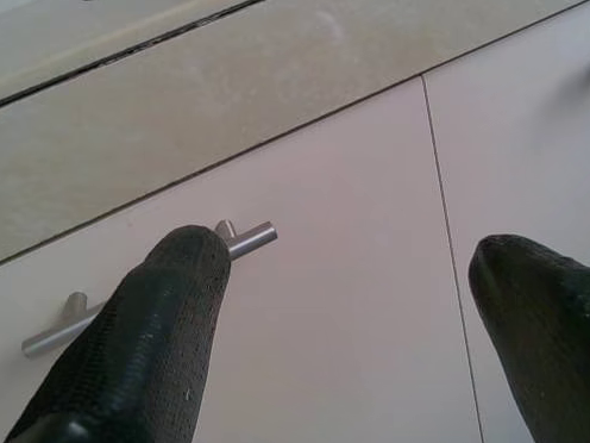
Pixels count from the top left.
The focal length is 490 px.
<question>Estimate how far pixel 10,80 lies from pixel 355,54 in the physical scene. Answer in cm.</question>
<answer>16.9</answer>
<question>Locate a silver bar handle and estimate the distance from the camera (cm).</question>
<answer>252,239, 26.9 centimetres</answer>
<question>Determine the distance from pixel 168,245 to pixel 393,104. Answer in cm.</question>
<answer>23.4</answer>
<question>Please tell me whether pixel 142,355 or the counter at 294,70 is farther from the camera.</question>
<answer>counter at 294,70</answer>
